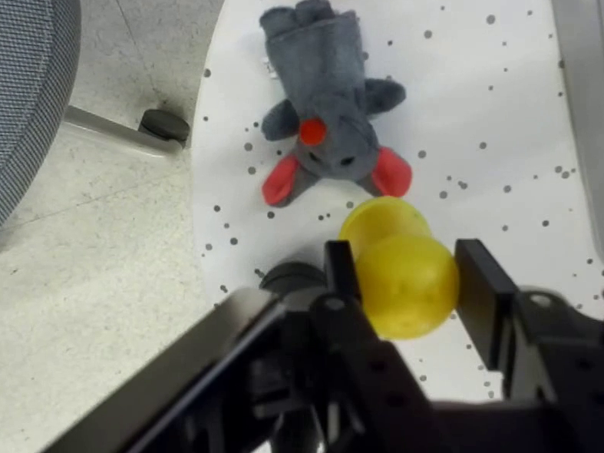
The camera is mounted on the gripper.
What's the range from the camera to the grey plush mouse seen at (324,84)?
18.5 cm
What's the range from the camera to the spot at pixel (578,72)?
19.8 cm
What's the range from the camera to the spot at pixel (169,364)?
10.4 cm
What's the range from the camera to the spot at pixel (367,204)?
18.1 cm
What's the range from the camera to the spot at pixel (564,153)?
21.2 cm
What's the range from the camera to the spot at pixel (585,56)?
19.6 cm
